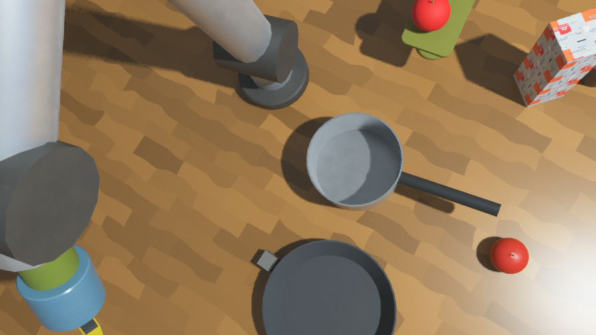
I'd like to know which is nearer the camera: the pot at (x=370, y=166) or the box at (x=558, y=58).
Answer: the box
How long would a straight line from the pot at (x=370, y=166) to the block at (x=269, y=261) be? Roughly is fine. Don't use digits.
Answer: twenty-seven centimetres
distance from the box at (x=558, y=58) to point (x=52, y=326)? Roughly is fine. Don't use digits.
Answer: seventy-seven centimetres
the block at (x=269, y=261) or point (x=230, y=10) nearer to camera
Answer: point (x=230, y=10)
Compare the depth of point (x=374, y=296) and point (x=41, y=175); which is closer to the camera?
Answer: point (x=41, y=175)
